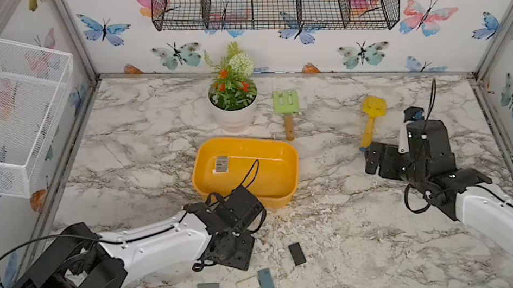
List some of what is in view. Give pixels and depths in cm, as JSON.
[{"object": "black eraser", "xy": [295, 248], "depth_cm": 89.3}, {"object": "green toy rake", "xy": [288, 104], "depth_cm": 116.5}]
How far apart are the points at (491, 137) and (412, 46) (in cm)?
32.8
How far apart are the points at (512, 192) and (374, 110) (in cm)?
38.3
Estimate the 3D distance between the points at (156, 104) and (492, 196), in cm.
87.9
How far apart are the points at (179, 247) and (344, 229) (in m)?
0.477
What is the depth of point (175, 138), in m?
1.093
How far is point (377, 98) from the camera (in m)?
1.181
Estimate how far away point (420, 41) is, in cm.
117.3
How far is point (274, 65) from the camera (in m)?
1.261
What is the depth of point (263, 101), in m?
1.176
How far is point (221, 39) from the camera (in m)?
1.160
